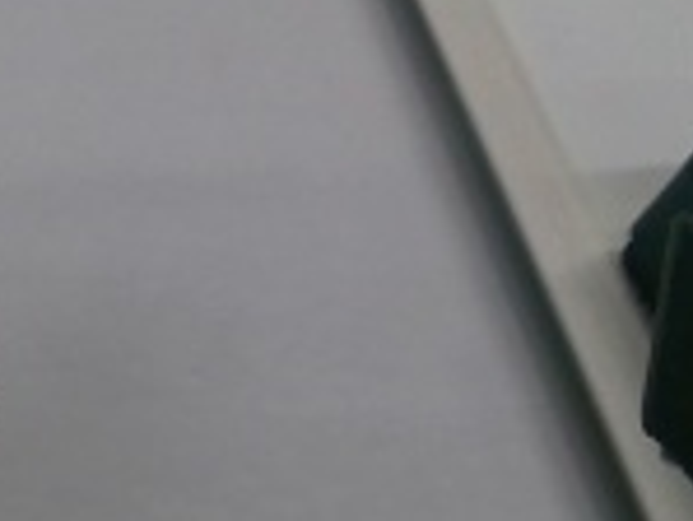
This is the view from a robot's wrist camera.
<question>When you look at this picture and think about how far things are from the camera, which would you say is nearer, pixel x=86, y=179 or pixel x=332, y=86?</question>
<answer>Pixel x=86, y=179</answer>
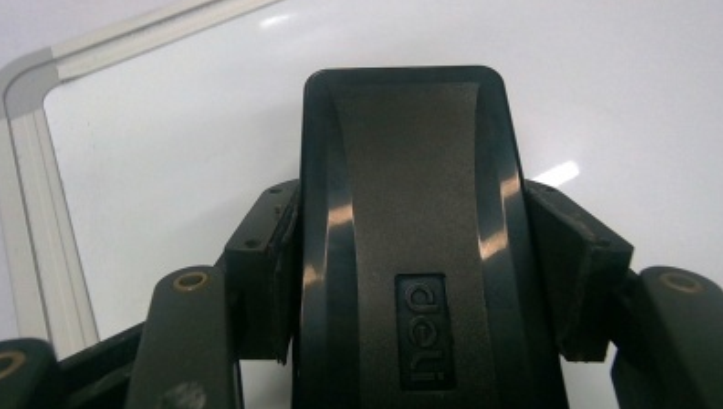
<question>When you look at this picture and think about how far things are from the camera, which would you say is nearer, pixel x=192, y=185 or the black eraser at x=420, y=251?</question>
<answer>The black eraser at x=420, y=251</answer>
